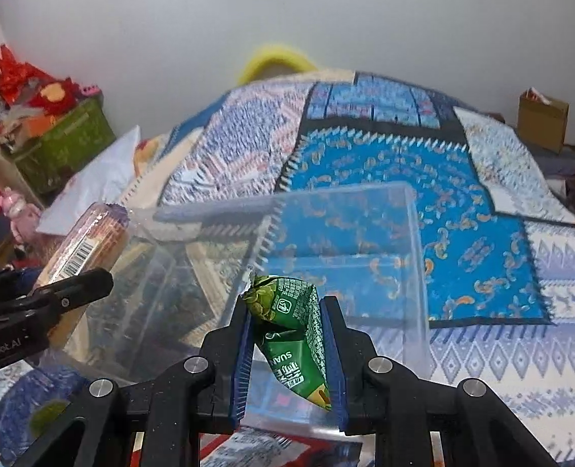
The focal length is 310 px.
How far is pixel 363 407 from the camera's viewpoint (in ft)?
0.220

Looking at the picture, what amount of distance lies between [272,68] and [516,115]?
43.48 inches

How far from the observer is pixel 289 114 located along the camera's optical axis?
429mm

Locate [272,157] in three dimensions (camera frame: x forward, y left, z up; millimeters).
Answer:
(395, 19, 97)

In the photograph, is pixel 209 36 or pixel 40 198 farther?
pixel 40 198

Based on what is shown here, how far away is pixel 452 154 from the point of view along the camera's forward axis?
343 mm

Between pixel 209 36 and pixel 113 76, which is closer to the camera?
pixel 209 36

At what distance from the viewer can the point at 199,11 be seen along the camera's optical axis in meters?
1.026

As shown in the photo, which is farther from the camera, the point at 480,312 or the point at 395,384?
the point at 480,312

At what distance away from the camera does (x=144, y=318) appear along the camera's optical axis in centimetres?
27.8

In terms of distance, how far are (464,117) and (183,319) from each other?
0.461 metres

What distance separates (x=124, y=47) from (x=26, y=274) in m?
1.486

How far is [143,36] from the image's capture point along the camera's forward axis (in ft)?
3.675

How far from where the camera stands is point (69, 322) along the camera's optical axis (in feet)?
0.510

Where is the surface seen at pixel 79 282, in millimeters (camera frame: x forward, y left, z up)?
(152, 121, -29)

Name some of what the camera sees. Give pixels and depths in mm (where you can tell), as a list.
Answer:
- blue patterned quilt (470, 199): 269 mm
- cardboard box (544, 118)
- green box (65, 143): 1190 mm
- small green snack packet (293, 325): 107 mm

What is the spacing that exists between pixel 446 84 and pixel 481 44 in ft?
0.805

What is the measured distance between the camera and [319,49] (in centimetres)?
109.0
